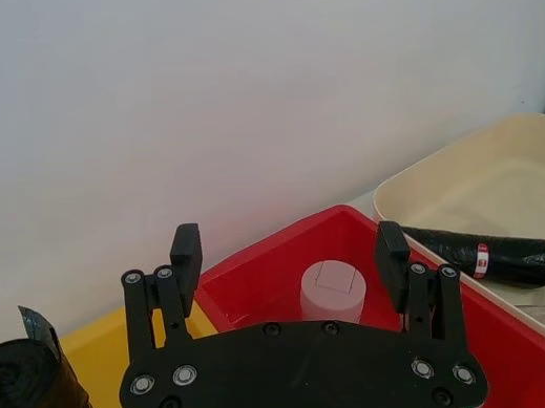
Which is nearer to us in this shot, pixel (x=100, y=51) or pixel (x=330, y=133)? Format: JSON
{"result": "pixel (x=100, y=51)"}
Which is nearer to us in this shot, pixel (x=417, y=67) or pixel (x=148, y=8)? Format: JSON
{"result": "pixel (x=148, y=8)"}
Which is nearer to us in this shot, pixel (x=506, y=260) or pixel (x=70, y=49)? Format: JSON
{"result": "pixel (x=70, y=49)"}
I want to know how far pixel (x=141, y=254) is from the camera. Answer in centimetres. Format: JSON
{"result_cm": 41.0}
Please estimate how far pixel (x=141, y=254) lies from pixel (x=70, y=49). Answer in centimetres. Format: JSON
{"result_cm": 19.8}
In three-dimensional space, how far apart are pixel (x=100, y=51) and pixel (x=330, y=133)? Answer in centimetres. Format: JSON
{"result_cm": 26.4}
